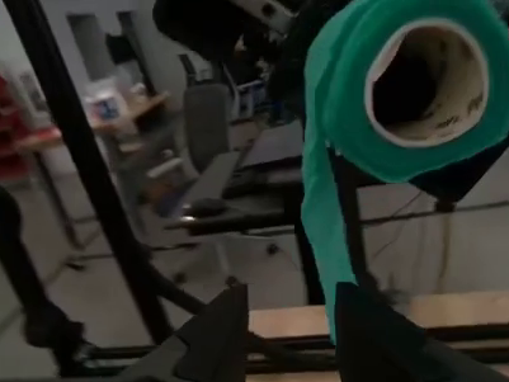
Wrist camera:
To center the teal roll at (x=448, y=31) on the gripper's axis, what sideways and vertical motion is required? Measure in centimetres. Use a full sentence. To line the gripper up with the teal roll at (x=448, y=31) in its own frame, it should move 3.8 centimetres to the right and 6.6 centimetres up.
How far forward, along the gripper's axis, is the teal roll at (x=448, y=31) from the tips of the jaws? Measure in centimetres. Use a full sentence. The approach depth from the fingertips to the teal roll at (x=448, y=31) is about 1.2 centimetres.
